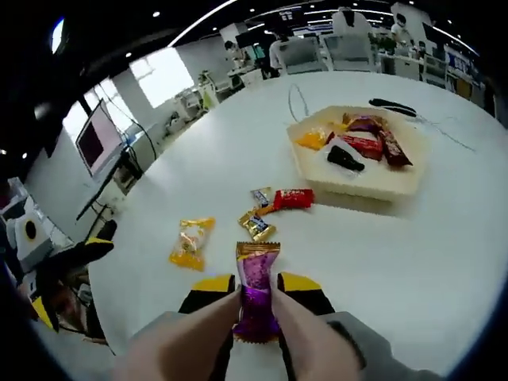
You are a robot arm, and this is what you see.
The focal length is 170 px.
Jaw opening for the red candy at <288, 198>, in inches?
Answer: 0.8 in.
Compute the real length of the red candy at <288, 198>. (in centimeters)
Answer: 4.5 cm.
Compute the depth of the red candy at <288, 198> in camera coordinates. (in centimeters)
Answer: 18.1 cm.
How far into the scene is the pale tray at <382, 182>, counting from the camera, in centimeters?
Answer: 15.3 cm.
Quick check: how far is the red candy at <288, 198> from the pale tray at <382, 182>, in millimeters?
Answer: 114 mm.
